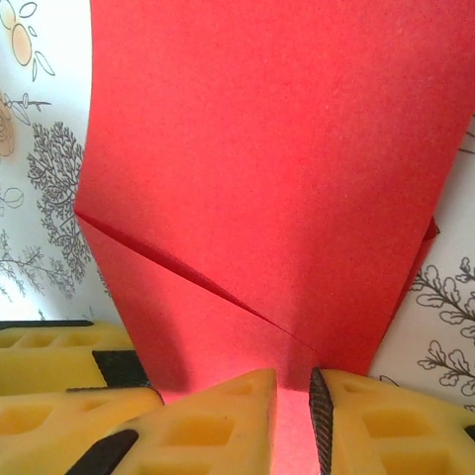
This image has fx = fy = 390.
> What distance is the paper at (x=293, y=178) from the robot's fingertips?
roughly 0.050 meters
